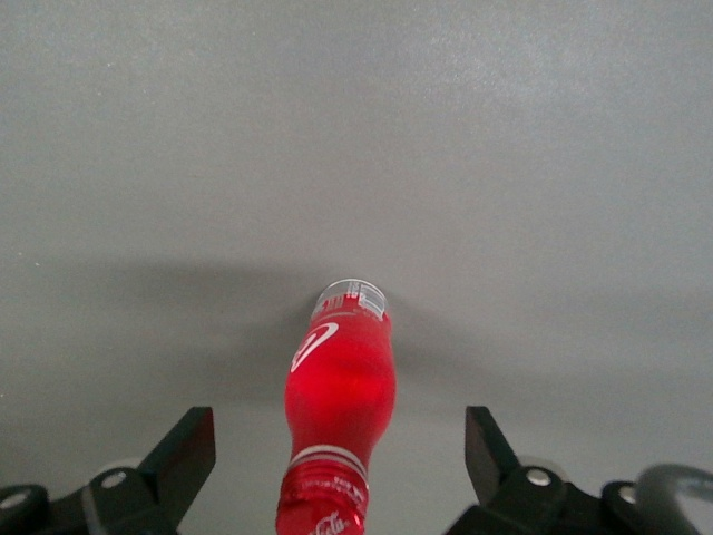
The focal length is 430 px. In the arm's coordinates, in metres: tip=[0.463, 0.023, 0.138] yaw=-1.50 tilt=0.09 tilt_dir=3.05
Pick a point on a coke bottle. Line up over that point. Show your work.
Coke bottle: at (339, 414)
Spot straight below the gripper: (334, 415)
Offset right in the image ≈ 0.002 m
Offset up in the image ≈ 0.007 m
Image right, in the arm's axes = (cos(yaw), sin(yaw)) = (cos(-1.50), sin(-1.50)) = (0.071, -0.997)
Image up, in the arm's axes = (-sin(yaw), cos(yaw)) = (0.997, 0.071)
Move = offset right × image right + offset up × image up = 0.002 × (0.071, -0.997) + 0.007 × (0.997, 0.071) = (0.007, -0.001) m
Target = tip + move = (0.463, 0.023) + (0.007, -0.001) = (0.470, 0.022) m
Distance to move = √(0.007² + (-0.001)²) = 0.007 m
Lined up before the move (within 0.02 m)? 0.007 < 0.02, so yes
